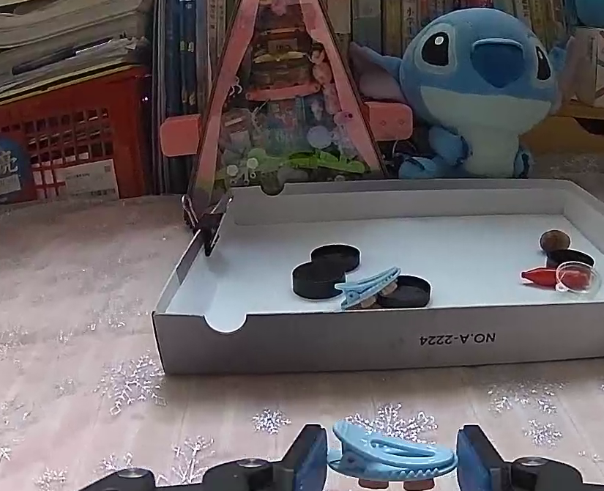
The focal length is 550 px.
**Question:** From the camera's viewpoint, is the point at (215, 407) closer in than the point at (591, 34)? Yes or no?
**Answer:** yes

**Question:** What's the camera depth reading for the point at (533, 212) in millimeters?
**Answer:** around 456 mm

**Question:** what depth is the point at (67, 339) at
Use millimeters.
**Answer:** around 312 mm

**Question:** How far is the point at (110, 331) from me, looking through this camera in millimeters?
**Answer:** around 315 mm

